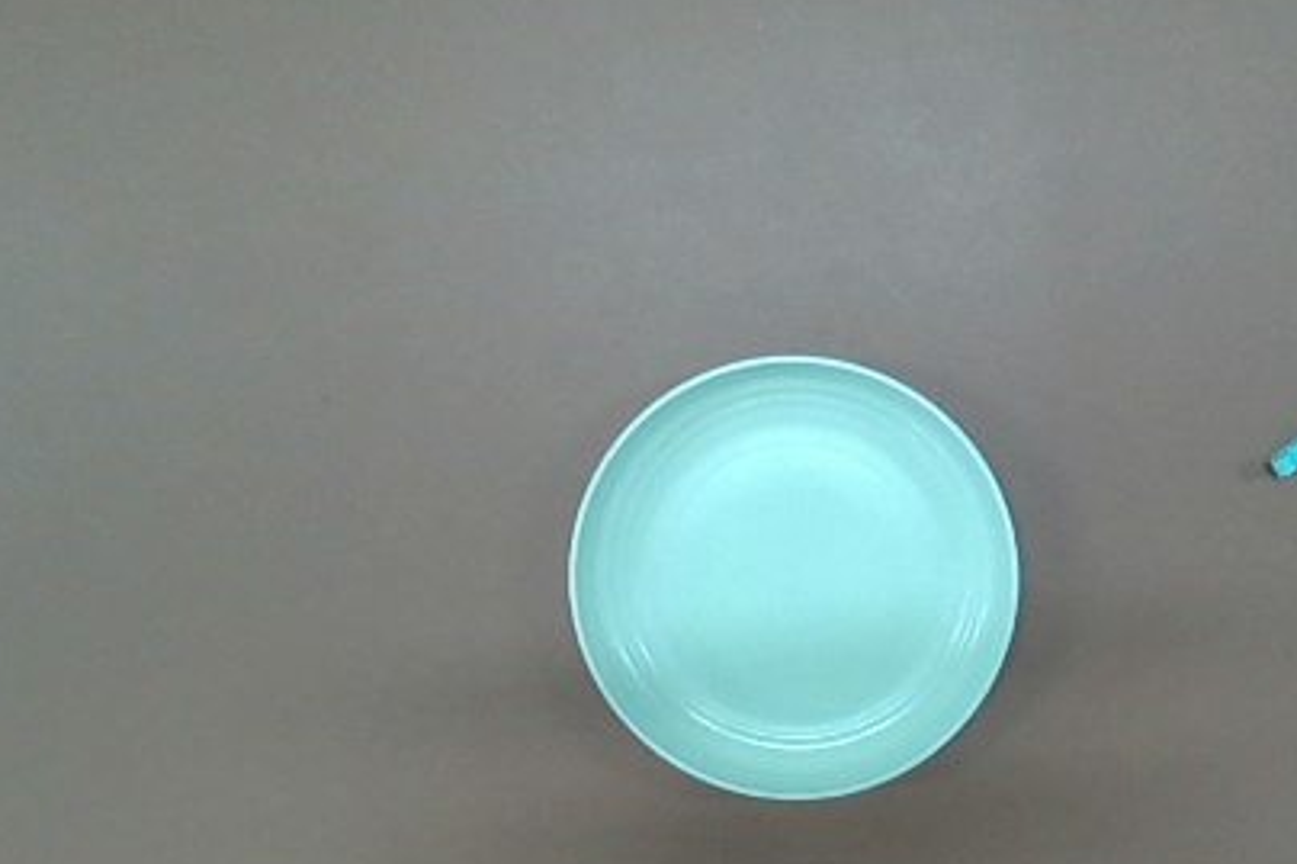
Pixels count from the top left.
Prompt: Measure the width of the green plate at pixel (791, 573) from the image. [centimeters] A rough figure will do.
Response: 20

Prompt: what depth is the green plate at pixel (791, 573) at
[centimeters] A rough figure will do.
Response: 56

